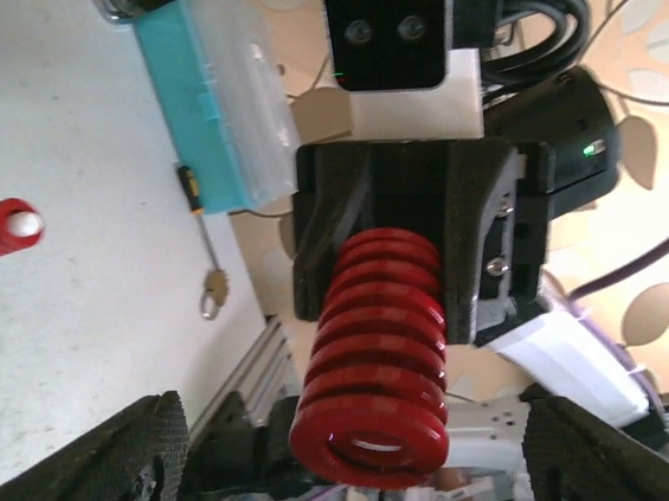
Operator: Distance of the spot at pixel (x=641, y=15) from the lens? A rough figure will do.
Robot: 0.60 m
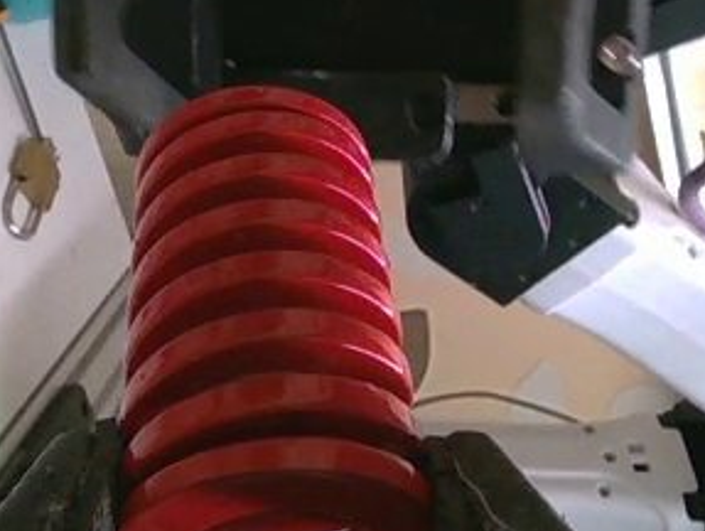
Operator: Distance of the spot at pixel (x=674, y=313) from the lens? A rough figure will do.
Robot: 0.35 m
